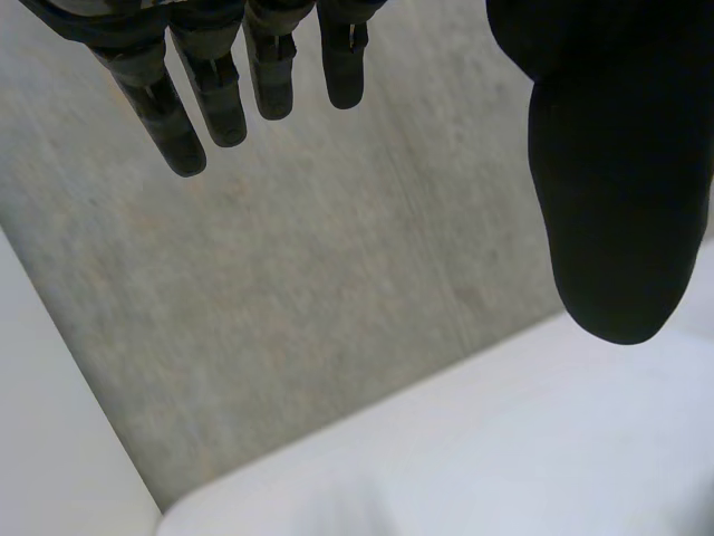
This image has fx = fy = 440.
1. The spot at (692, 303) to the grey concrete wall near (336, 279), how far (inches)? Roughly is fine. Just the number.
22
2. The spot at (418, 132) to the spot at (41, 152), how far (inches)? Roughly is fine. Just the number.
22
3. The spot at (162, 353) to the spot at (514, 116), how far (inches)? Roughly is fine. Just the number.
27
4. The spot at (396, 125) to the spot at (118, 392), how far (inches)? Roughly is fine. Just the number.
24
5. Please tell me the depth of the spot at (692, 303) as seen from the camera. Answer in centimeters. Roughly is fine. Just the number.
67
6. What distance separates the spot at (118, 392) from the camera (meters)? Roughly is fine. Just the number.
0.67
